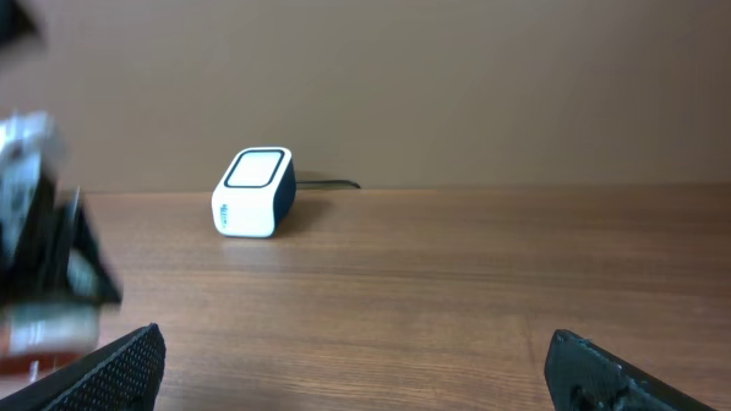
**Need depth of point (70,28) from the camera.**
Approx. 23.2 inches.

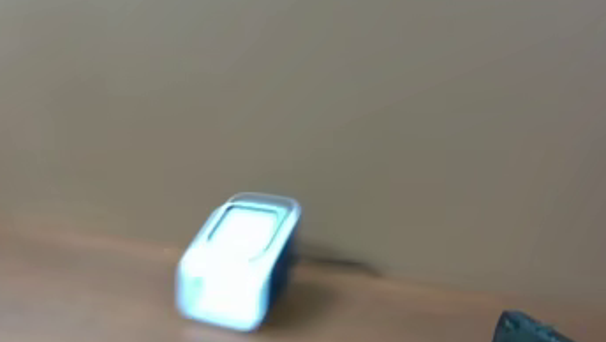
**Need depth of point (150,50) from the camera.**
Approx. 26.4 inches.

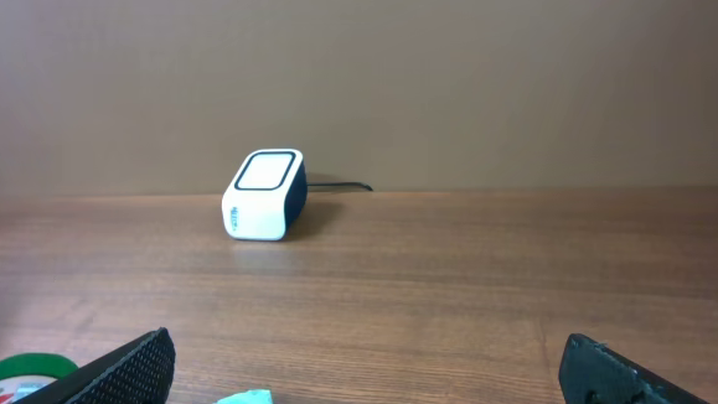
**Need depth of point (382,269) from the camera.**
Approx. 17.6 inches.

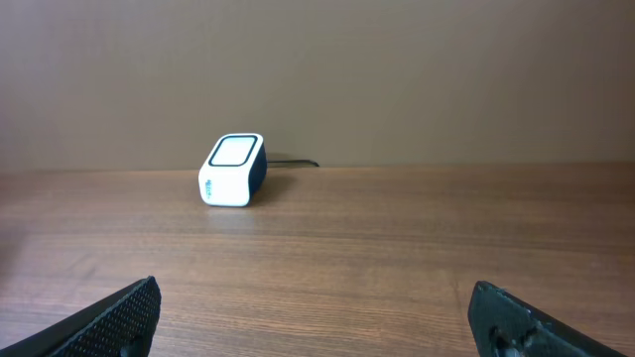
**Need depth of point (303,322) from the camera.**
Approx. 12.2 inches.

